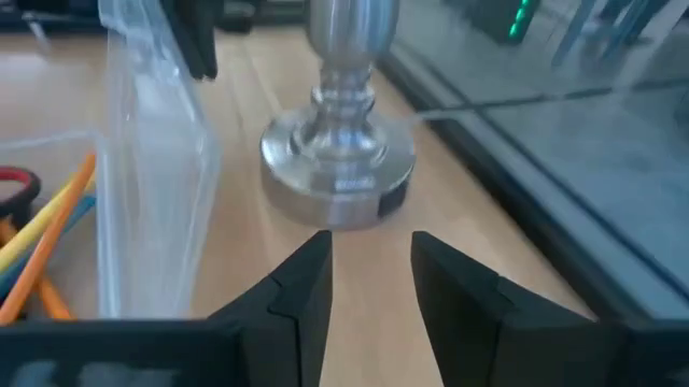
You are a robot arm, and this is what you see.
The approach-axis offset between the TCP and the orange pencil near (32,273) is 3 in.
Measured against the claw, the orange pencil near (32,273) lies left.
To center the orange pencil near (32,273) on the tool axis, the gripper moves 7 in to the left and 2 in down.
